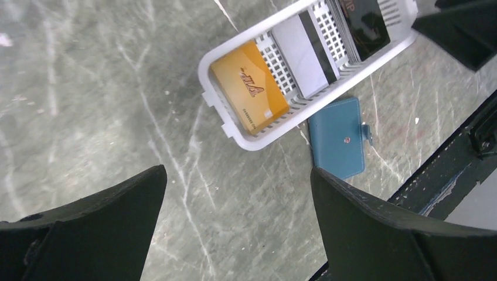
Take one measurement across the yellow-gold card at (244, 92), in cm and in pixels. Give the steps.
Actual size ≈ 5.6 cm
Endpoints: (229, 101), (272, 76)
Size in the image = √((272 − 229)² + (101 − 76)²) = 50 px
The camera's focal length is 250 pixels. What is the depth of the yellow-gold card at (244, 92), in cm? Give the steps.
Depth = focal length × actual size ÷ size in the image = 250 × 5.6 ÷ 50 = 28.0 cm
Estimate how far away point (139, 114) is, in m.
0.254
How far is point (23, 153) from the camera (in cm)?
22.6
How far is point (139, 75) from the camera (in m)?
0.249
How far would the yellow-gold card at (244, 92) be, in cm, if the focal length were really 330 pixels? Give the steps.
Depth = focal length × actual size ÷ size in the image = 330 × 5.6 ÷ 50 = 37.0 cm
